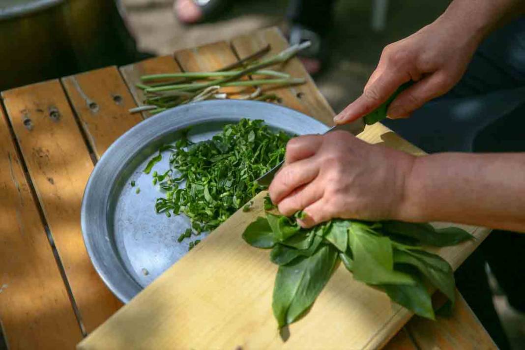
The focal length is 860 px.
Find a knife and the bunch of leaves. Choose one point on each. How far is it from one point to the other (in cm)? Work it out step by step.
Knife: pixel (365, 118), depth ≈ 107.5 cm
Bunch of leaves: pixel (359, 255), depth ≈ 94.6 cm
Difference across the image ≈ 16.1 cm
Depth difference = 107.5 - 94.6 = 12.9 cm
Straight-line distance = sqrt(difference across the image^2 + depth difference^2) = sqrt(16.1^2 + 12.9^2) = 20.6 cm
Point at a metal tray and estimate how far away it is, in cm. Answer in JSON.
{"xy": [131, 213], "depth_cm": 108.5}
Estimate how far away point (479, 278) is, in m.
1.185
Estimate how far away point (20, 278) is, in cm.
104.6
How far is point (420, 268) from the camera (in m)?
0.943
